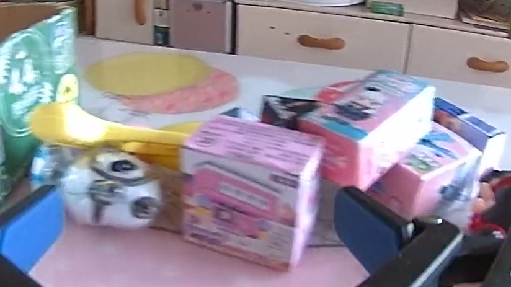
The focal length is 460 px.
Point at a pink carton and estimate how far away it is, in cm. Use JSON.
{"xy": [250, 196], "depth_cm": 23.0}
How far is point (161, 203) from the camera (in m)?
0.263
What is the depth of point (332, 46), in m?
1.309
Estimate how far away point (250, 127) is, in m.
0.253
